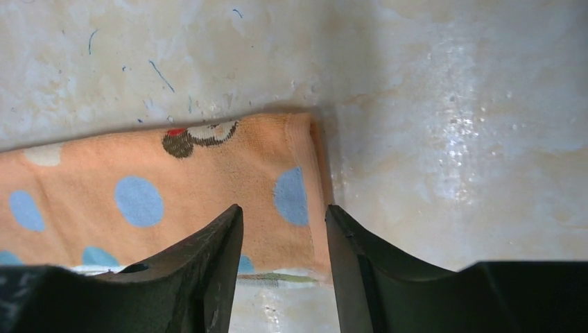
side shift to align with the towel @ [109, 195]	14 cm to the left
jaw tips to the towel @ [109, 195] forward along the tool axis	6 cm
